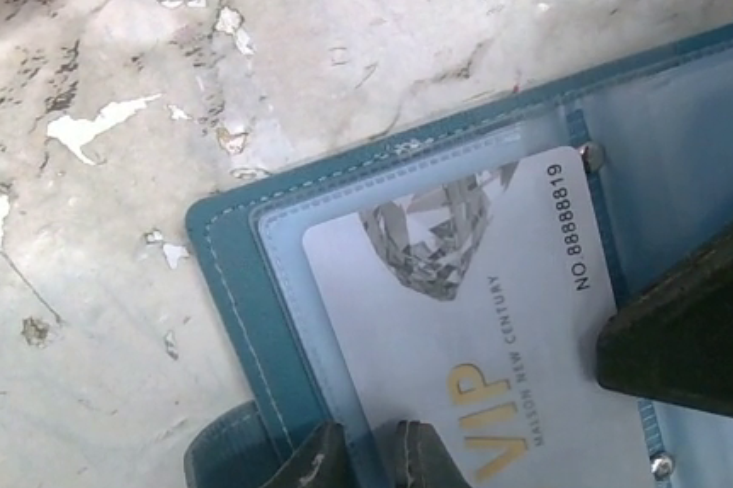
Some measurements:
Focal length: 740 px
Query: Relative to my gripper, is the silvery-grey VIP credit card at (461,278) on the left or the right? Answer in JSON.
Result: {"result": "right"}
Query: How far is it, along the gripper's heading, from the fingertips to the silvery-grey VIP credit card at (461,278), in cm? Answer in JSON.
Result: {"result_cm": 2.2}
